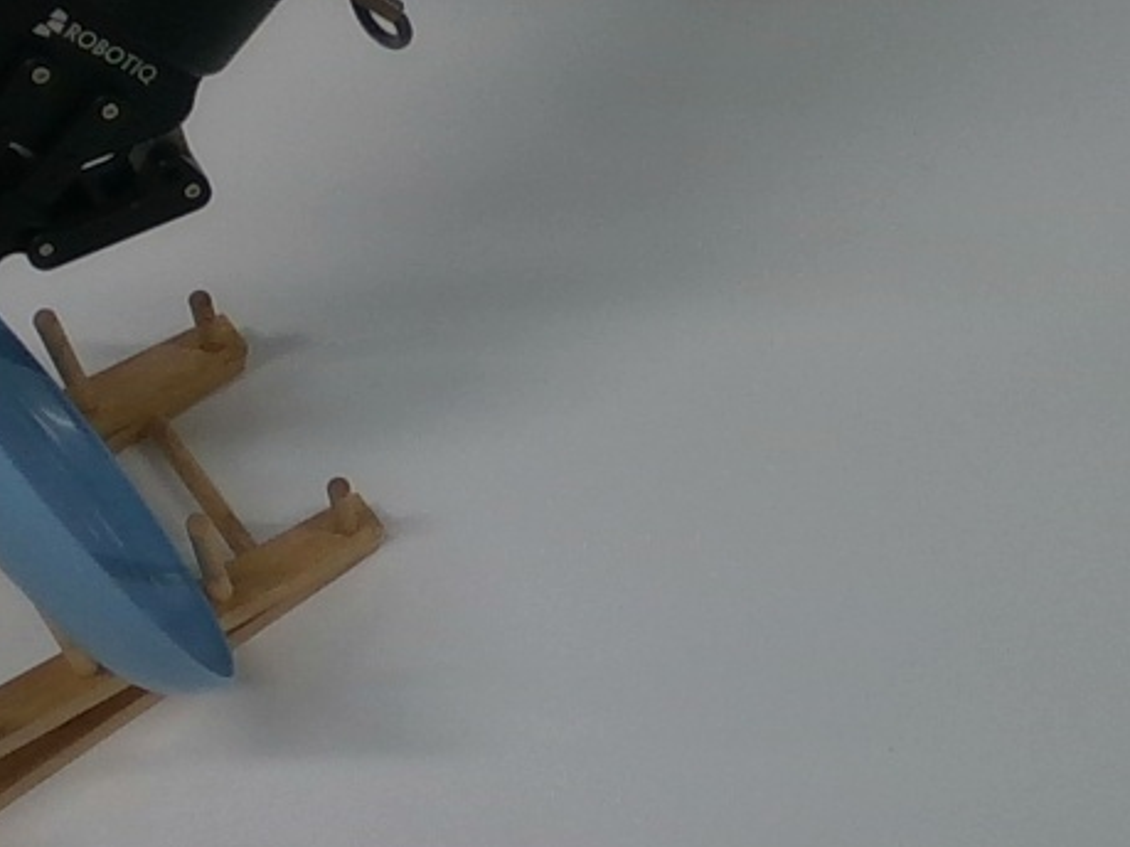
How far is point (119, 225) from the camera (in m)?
0.672
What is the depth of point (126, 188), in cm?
67.2
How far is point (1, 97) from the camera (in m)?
0.619
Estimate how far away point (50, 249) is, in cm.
66.6
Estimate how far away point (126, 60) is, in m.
0.639
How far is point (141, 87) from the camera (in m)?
0.647
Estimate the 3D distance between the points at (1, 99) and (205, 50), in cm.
5.9
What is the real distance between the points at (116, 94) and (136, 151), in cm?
3.6
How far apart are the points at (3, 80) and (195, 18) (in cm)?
5.9
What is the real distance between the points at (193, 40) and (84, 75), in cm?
4.1
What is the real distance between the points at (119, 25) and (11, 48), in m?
0.037
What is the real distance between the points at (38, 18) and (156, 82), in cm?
4.4
